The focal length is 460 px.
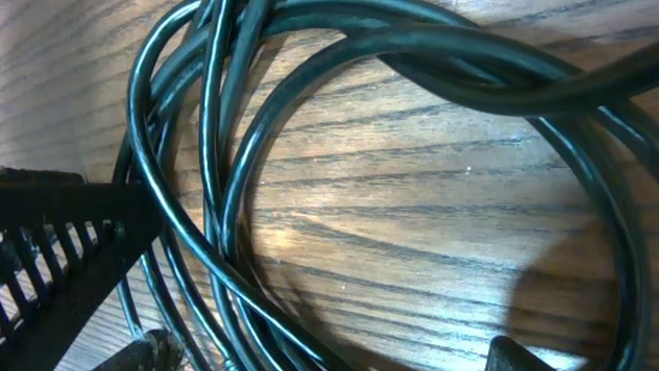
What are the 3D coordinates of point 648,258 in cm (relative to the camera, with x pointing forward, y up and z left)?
(8.3, -1.4, -5.9)

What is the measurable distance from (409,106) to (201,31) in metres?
0.056

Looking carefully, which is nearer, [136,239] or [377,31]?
[377,31]

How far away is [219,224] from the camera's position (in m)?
0.131

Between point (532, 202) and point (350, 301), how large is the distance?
5.5 centimetres

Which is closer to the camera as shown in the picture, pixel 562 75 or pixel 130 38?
pixel 562 75

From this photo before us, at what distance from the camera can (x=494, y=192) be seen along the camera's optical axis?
0.096 m

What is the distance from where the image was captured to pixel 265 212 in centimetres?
13.1

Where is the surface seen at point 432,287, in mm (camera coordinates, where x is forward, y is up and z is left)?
(109, -24, -25)

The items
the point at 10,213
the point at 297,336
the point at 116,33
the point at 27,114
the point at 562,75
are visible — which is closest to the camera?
the point at 562,75

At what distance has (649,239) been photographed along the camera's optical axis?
8.3 centimetres

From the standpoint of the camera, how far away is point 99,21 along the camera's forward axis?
0.487 ft

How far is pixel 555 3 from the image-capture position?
82 millimetres

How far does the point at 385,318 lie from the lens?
0.119 metres

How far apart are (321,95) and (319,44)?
0.012 meters

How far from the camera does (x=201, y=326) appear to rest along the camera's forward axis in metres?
0.159

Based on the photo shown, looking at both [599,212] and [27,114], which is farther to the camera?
[27,114]

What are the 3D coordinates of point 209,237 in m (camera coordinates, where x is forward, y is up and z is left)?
(0.135, -0.015, 0.035)

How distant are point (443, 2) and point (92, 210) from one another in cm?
10.0

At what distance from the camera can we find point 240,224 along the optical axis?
138 mm

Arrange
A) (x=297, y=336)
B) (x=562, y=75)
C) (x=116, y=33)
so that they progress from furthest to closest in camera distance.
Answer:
(x=116, y=33) > (x=297, y=336) > (x=562, y=75)

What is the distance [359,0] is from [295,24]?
1.7 cm

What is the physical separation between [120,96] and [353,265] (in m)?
0.096
